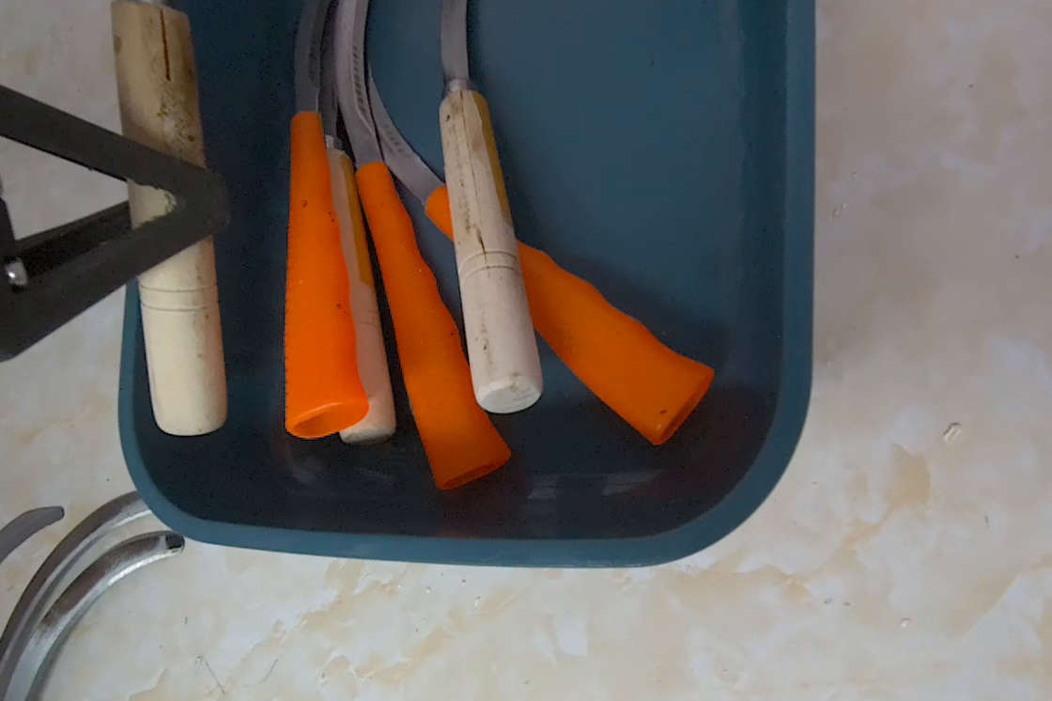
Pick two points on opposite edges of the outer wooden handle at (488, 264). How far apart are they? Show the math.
True size: about 13.1 cm
Opposite edges: (462, 88), (511, 411)
Apparent size = sqrt((511 - 462)^2 + (411 - 88)^2) = 327 px
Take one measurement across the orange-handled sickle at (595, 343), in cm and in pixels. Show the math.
True size: about 2.7 cm
Opposite edges: (575, 372), (618, 310)
Apparent size = sqrt((618 - 575)^2 + (372 - 310)^2) = 75 px
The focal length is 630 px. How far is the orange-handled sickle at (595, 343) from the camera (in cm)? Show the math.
Depth = focal length * true size / apparent size = 630 * 2.7 / 75 = 22.7 cm
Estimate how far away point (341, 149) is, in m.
0.30
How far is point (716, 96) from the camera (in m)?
0.26
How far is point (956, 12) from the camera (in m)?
0.23
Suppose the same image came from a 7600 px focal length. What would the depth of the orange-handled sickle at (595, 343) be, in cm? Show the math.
Depth = focal length * true size / apparent size = 7600 * 2.7 / 75 = 273.6 cm
